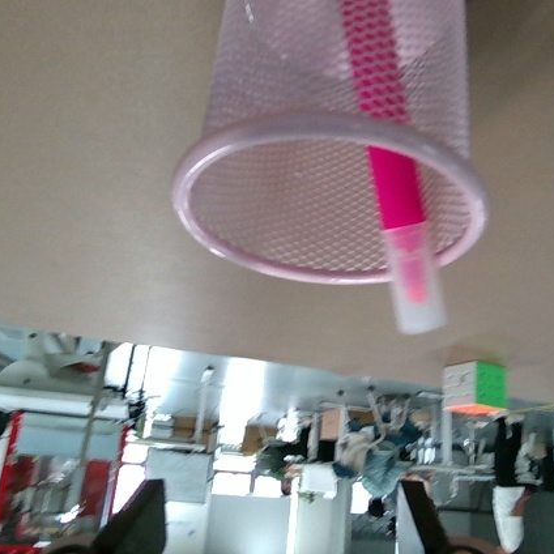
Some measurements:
**Work out how far the pink marker at (429, 306) is from the camera's viewpoint. I need it in mm.**
The camera is 177mm from the pink marker at (429, 306).

**Am I to the right of the pink marker at (429, 306), meaning I should slide left?**
Nope.

**In the wrist-mounted camera's picture, how far above or below the tool's aim does the pink marker at (429, 306) appear? I need it in mm.**
That's 62mm up, gripper frame.

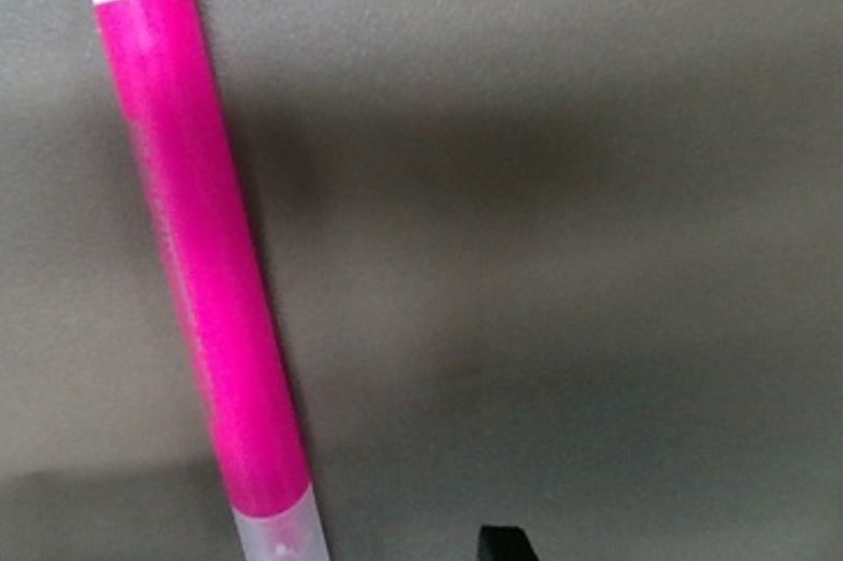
**Work out how far the pink marker at (144, 1) is from the camera's viewpoint. I need it in mm.**
The camera is 135mm from the pink marker at (144, 1).

**Am I to the right of the pink marker at (144, 1), meaning I should slide left?**
Yep.

**In the wrist-mounted camera's picture, how far above or below the tool's aim does the pink marker at (144, 1) appear? I need it in mm.**
That's 96mm up, gripper frame.

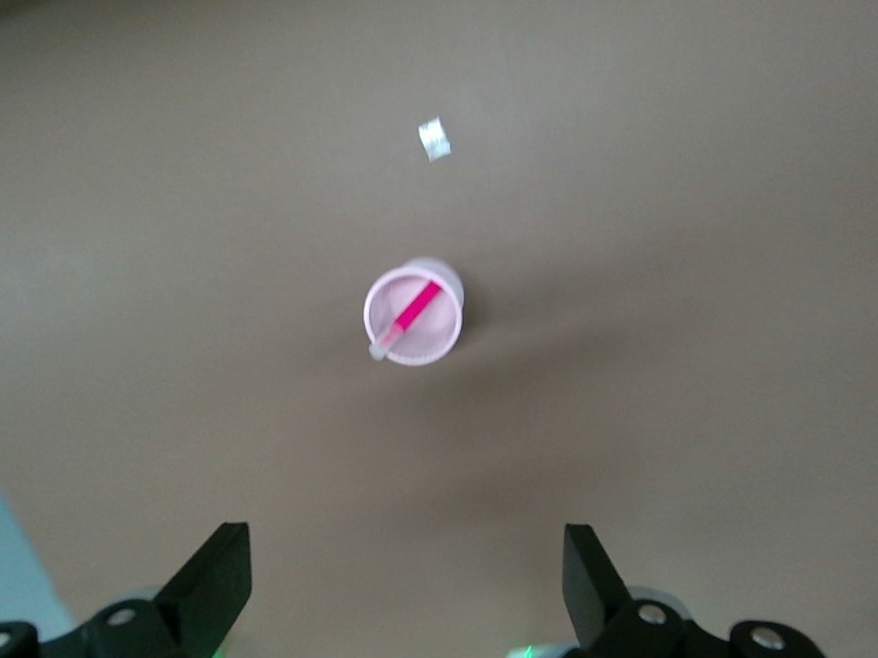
**Work out how far the pink marker at (379, 348) is from the camera's viewpoint. I need it in mm.**
The camera is 493mm from the pink marker at (379, 348).

**Am I to the right of the pink marker at (379, 348), meaning I should slide left?**
Yep.

**In the wrist-mounted camera's picture, how far above or below the tool's aim does the pink marker at (379, 348) appear? I need it in mm.**
That's 20mm up, gripper frame.

